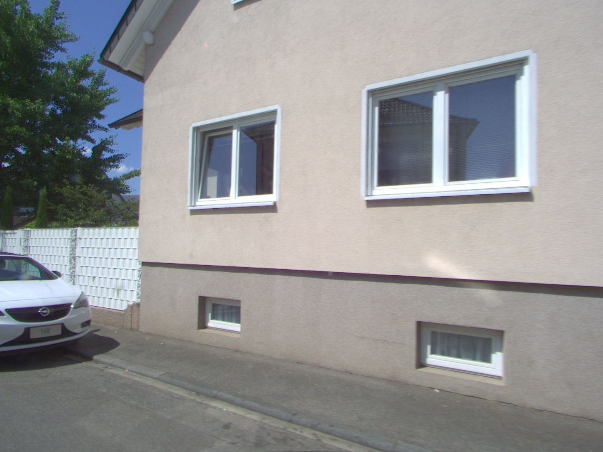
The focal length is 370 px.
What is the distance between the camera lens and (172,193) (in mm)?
6575

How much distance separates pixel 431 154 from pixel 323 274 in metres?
2.02

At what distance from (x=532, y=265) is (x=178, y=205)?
17.5 ft

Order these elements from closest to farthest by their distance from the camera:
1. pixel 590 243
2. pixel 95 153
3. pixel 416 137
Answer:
pixel 590 243 < pixel 416 137 < pixel 95 153

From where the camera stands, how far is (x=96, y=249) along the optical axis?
8.05 m

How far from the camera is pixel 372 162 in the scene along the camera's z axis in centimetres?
474

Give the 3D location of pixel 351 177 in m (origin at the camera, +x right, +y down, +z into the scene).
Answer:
(0.64, -0.60, 4.80)

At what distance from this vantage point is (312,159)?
513 cm

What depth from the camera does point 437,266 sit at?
4.18m

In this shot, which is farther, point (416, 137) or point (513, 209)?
point (416, 137)

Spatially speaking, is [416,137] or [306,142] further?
[306,142]

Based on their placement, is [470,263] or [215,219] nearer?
[470,263]

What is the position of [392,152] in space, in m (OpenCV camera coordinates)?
(1.21, -0.94, 4.94)

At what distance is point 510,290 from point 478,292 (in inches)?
12.1

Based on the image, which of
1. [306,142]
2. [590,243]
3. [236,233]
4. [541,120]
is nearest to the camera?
[590,243]

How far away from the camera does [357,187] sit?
475 cm

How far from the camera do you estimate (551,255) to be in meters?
3.63

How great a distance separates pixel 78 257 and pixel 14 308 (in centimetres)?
382

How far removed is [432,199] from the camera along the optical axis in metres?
4.26

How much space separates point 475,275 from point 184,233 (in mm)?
4550

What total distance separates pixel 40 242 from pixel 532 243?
10.5m

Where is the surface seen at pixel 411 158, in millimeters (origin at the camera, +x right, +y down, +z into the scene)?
(1425, -836, 4793)

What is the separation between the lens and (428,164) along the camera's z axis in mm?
4663
